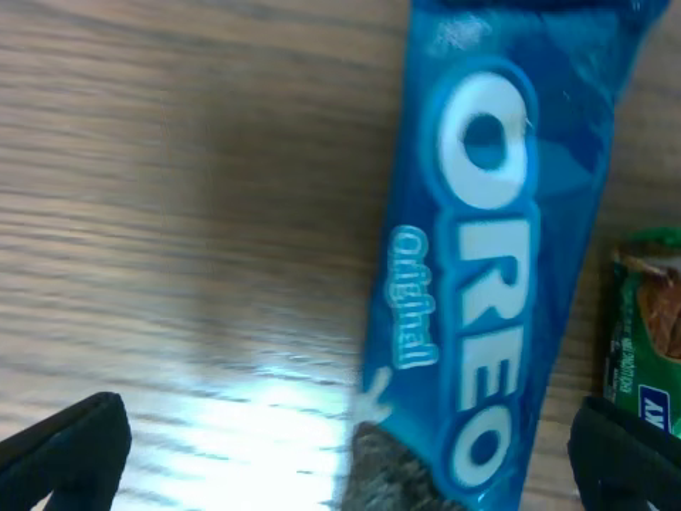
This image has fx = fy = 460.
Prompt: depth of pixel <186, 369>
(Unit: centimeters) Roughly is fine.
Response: Approx. 14 centimeters.

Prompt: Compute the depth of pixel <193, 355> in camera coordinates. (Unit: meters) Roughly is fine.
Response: Approx. 0.14 meters.

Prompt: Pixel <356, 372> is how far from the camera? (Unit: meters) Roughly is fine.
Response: Approx. 0.14 meters.

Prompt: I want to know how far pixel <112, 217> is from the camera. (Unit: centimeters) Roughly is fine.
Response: Approx. 14 centimeters.

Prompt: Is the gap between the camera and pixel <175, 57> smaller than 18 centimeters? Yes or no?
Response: Yes.

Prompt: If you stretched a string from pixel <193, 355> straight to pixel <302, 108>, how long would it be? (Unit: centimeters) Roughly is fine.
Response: Approx. 8 centimeters.

